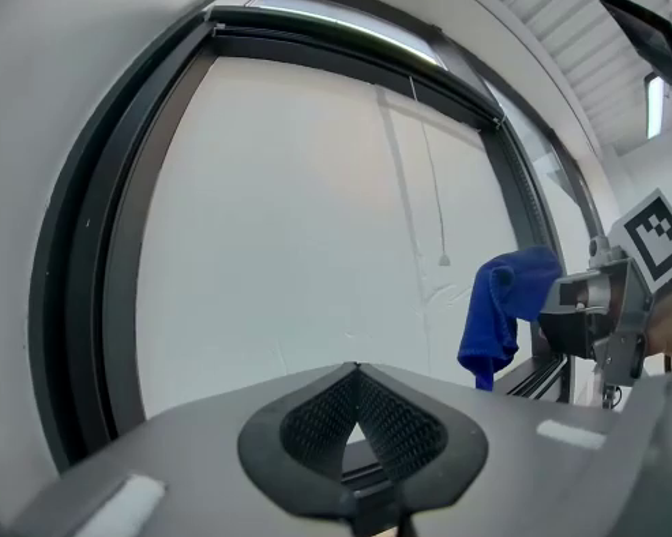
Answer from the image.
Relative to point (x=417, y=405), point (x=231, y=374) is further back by 15.2 centimeters.
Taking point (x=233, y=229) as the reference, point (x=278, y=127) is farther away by 5.4 centimeters.
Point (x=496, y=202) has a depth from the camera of 47.1 centimeters.
